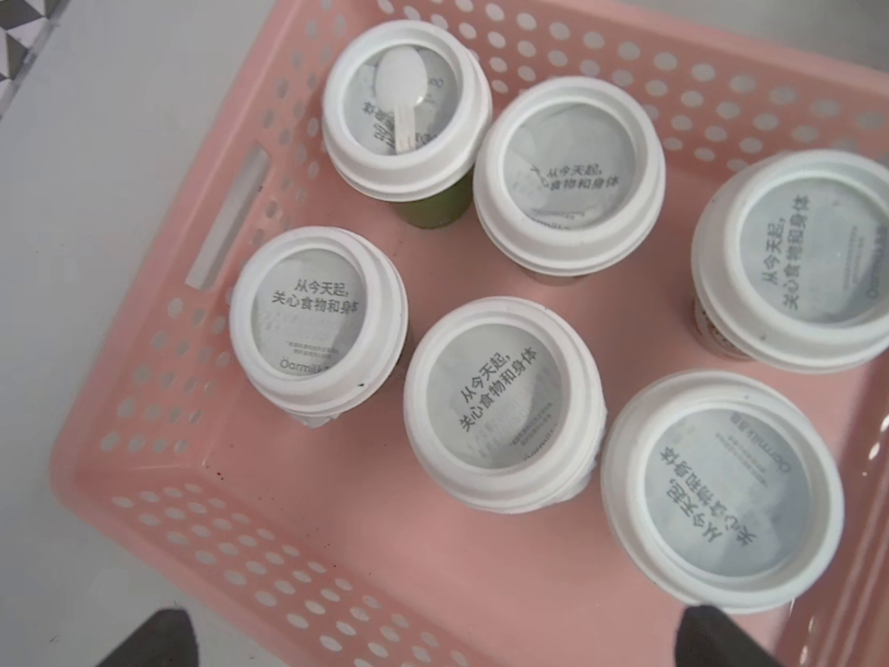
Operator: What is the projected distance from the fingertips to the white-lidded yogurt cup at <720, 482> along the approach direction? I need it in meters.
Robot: Along the tool axis, the white-lidded yogurt cup at <720, 482> sits beyond the tool tip by 0.072 meters.
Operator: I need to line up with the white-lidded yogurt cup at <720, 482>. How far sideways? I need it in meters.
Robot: Relative to the jaws, the side-to-side position of the white-lidded yogurt cup at <720, 482> is 0.105 meters right.
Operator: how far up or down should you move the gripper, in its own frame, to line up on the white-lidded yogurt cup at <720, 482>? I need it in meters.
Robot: The up/down move of the end effector in its own frame that lines it up with the white-lidded yogurt cup at <720, 482> is 0.040 meters down.
